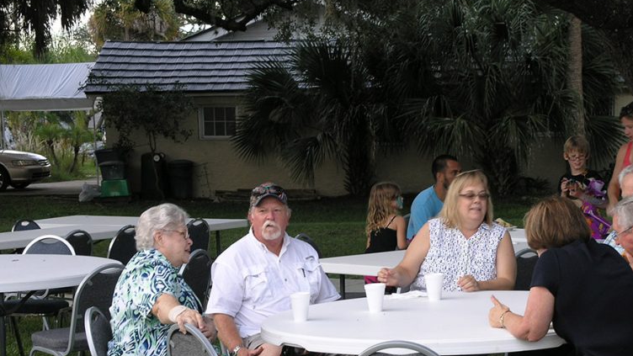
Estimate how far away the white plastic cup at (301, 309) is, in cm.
460.5
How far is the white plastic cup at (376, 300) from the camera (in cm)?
478.9
